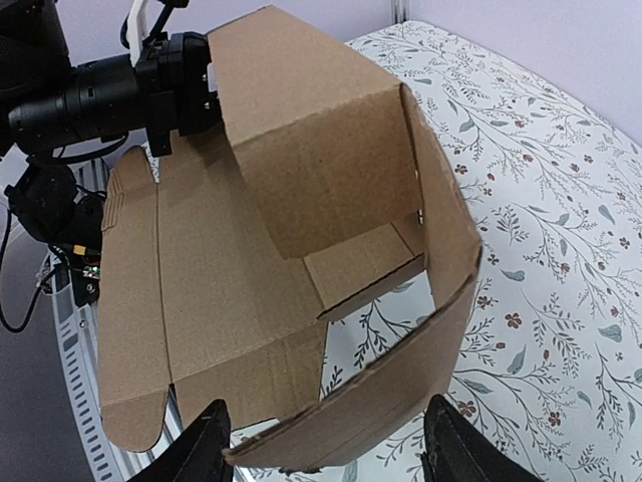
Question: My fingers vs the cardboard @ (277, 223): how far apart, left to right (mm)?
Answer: left by 13 mm

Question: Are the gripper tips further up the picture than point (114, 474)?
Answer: yes

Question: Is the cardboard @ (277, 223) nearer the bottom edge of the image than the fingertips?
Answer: no

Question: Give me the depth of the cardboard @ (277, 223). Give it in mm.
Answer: 93 mm

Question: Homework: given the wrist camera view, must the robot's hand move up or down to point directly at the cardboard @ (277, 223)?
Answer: up

